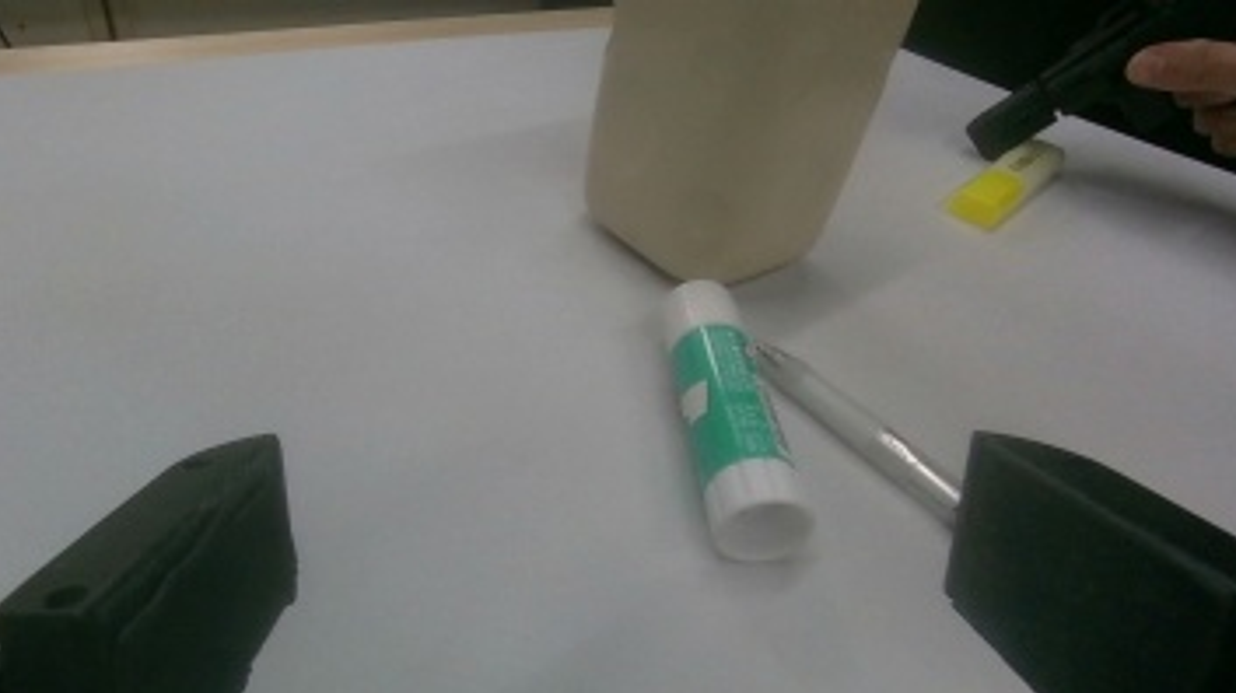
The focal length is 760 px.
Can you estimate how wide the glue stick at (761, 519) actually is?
2.1 cm.

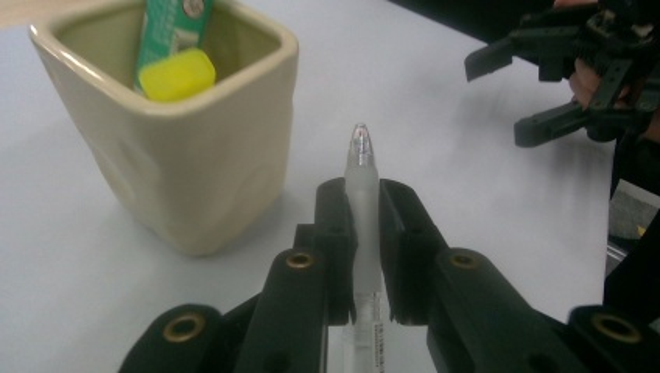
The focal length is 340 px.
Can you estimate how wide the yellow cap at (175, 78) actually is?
1.4 cm.

